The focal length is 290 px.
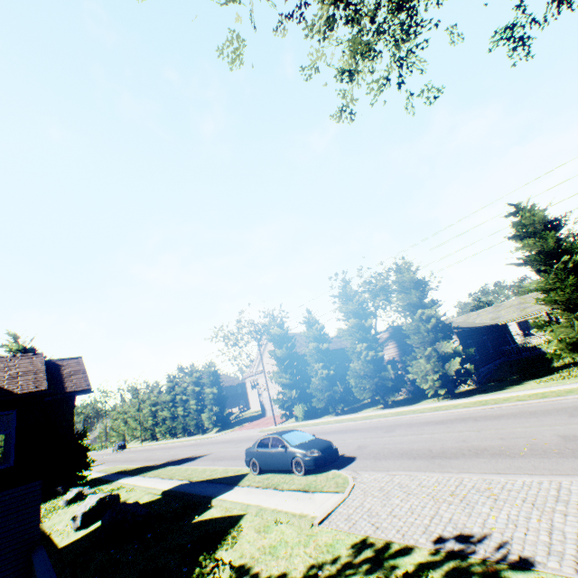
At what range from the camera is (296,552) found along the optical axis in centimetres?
658

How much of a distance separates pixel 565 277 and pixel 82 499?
32785 millimetres

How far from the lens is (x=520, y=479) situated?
7121 millimetres

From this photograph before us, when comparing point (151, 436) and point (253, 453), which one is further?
point (151, 436)

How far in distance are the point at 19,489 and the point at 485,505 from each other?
15613 mm

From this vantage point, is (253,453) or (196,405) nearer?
(253,453)

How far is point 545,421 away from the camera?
10867 mm

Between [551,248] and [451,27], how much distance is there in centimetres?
1391

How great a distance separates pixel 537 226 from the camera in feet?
57.4

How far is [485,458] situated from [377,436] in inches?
276

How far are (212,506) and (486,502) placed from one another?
9.63 meters

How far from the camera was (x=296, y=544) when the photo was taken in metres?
6.92

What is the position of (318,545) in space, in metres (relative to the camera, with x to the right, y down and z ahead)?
(0.67, 5.87, 6.60)

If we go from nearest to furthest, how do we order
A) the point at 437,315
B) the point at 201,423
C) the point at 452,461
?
the point at 452,461 < the point at 437,315 < the point at 201,423

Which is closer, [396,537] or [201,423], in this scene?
[396,537]

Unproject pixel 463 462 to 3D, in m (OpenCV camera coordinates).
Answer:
(5.43, 5.40, 8.98)

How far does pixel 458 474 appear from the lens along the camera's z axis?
8.27 m

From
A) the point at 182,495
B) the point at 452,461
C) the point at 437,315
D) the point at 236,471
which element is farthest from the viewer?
the point at 437,315

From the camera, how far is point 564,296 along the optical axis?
15.9 meters

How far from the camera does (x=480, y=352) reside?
26422 mm

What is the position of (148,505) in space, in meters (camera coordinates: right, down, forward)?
(-6.85, 10.55, 14.10)

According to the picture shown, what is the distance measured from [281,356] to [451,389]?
695 inches

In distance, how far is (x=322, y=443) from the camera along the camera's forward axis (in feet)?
40.5
